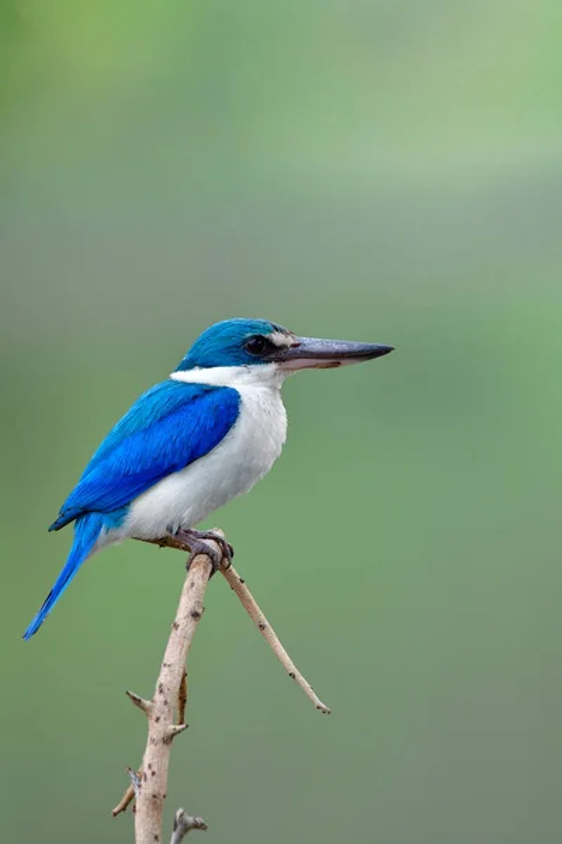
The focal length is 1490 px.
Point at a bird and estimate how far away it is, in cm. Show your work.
Pixel: (193, 442)
Endpoints: (24, 633), (314, 338)
Span in pixels = sqrt((314 - 24)^2 + (633 - 338)^2) = 414 px
True span: about 20.1 cm
Depth = focal length * true span / span in pixels = 1490 * 20.1 / 414 = 72.3 cm
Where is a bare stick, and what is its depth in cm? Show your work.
Pixel: (165, 708)
Endpoints: (136, 843), (198, 556)
Span in pixels = sqrt((198 - 136)^2 + (843 - 556)^2) = 294 px
True span: about 12.0 cm
Depth = focal length * true span / span in pixels = 1490 * 12.0 / 294 = 60.8 cm
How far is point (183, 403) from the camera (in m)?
0.73
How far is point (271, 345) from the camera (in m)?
0.72
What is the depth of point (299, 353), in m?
0.72
